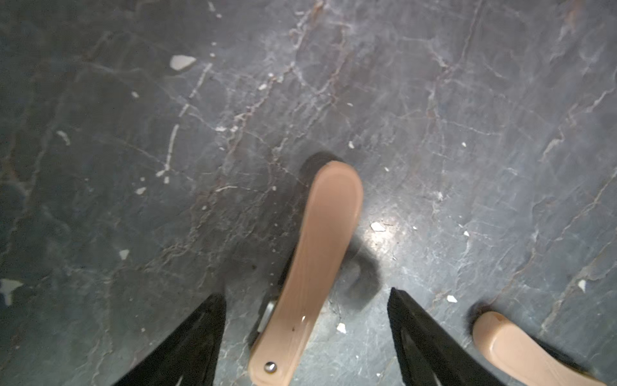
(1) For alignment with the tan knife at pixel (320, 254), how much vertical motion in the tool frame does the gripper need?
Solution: 25 mm up
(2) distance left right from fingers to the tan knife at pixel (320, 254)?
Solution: 5 mm right
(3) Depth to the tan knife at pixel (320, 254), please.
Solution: 87 mm
